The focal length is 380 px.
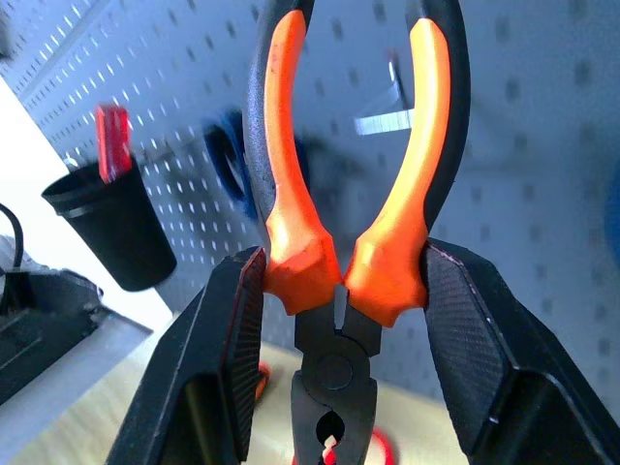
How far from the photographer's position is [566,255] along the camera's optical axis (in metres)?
0.20

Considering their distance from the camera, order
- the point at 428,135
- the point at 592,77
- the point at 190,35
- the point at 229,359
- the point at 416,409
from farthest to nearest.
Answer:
1. the point at 416,409
2. the point at 190,35
3. the point at 592,77
4. the point at 428,135
5. the point at 229,359

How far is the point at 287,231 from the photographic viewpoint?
0.09 m

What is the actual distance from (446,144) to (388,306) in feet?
0.13

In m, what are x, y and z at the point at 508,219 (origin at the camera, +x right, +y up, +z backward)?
(0.112, 0.008, -0.209)

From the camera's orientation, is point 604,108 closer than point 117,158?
Yes

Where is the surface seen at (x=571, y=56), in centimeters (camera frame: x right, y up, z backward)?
(10.9, 7.2, -15.5)

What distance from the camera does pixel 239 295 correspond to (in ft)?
0.25

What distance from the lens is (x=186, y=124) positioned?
13.00 inches

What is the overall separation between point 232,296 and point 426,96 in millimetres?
64

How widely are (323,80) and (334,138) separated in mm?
36

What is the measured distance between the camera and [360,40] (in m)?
0.20

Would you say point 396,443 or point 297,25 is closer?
point 297,25

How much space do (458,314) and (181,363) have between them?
53 millimetres

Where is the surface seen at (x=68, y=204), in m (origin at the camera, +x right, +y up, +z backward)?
(-0.184, 0.022, -0.296)

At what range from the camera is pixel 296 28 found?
0.314ft

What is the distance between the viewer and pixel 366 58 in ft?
0.66

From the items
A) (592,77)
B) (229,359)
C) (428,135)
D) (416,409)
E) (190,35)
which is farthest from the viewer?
(416,409)

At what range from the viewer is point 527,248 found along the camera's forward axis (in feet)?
0.70

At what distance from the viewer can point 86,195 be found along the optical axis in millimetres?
300

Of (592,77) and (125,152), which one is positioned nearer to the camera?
(592,77)

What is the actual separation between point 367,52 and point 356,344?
6.47 inches

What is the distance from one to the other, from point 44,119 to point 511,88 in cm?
56.3
